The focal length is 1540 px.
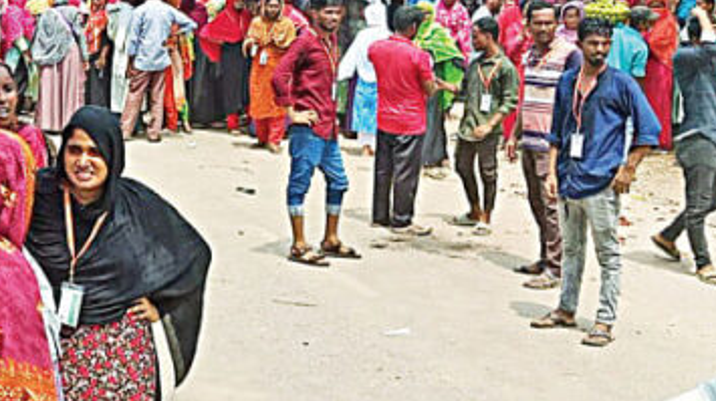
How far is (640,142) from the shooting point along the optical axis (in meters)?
8.45

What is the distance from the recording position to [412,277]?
10.3 metres

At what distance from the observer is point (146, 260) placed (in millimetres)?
4646

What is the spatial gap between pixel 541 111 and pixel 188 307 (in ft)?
19.3

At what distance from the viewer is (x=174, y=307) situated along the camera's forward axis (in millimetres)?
4723

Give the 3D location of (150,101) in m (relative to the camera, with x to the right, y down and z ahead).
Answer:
(-2.33, -1.11, 17.16)

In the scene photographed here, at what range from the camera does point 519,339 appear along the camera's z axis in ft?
28.6

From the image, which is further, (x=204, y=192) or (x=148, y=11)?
(x=148, y=11)

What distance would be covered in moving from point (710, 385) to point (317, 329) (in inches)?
254

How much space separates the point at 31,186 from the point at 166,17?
12479mm

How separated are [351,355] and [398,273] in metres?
2.16

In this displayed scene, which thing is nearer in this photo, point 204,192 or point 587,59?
point 587,59

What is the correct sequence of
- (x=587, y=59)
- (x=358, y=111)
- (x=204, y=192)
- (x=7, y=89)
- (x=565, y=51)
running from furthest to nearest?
1. (x=358, y=111)
2. (x=204, y=192)
3. (x=565, y=51)
4. (x=587, y=59)
5. (x=7, y=89)

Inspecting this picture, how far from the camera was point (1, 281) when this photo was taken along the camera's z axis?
3551 millimetres

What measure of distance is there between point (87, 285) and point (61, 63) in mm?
12305

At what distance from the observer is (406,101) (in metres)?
11.2

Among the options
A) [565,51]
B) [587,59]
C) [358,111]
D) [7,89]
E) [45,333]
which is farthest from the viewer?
[358,111]

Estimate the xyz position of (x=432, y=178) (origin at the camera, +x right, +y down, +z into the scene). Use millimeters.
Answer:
(698, -208, 14548)

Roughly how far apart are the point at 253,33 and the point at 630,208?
15.4ft

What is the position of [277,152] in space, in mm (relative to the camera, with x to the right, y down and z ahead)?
(-832, -499, 15841)

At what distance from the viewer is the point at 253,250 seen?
1087 centimetres

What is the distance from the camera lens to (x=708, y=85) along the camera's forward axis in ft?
33.5
